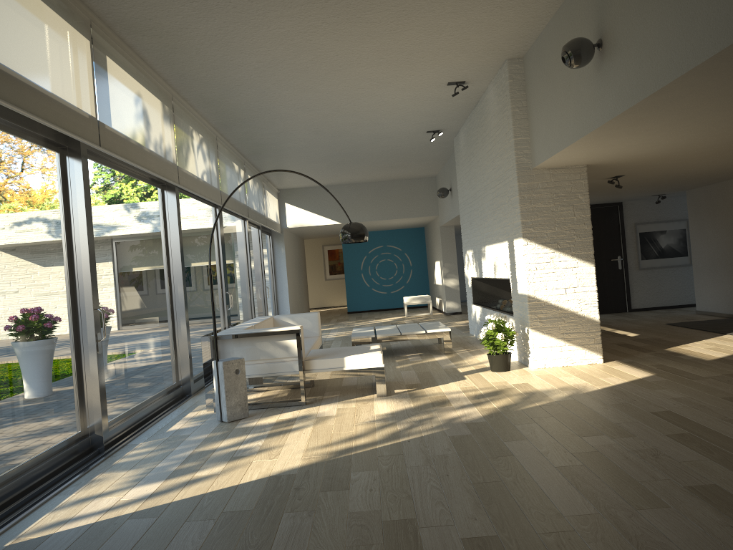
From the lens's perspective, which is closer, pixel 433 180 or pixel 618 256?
pixel 618 256

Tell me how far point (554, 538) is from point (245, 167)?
8611mm

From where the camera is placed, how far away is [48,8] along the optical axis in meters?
3.82

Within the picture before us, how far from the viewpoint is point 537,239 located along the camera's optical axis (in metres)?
6.21

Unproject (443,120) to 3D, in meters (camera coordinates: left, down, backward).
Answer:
(-1.05, -1.99, -8.64)

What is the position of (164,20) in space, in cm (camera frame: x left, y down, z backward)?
(149, -182, -469)

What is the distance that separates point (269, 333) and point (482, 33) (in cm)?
316

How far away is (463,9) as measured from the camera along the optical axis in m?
4.94

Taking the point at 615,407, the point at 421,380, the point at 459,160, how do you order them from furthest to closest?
1. the point at 459,160
2. the point at 421,380
3. the point at 615,407

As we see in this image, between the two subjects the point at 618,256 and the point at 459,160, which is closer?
the point at 459,160

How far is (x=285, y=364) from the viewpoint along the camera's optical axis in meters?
5.44

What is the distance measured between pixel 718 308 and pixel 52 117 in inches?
362

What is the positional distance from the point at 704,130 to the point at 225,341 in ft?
13.8

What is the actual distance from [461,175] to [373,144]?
4.78 ft

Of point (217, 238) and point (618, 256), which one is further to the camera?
point (618, 256)

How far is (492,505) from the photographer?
9.20 feet

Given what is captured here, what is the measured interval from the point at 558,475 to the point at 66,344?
3.18 meters

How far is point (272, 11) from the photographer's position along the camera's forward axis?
469cm

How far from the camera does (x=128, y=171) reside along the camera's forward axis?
17.6 ft

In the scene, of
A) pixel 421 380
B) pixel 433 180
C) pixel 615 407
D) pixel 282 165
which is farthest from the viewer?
pixel 433 180

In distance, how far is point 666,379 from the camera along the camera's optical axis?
5.21m

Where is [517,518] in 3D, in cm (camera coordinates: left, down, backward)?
(-63, 105, -264)

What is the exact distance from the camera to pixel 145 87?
5.52m
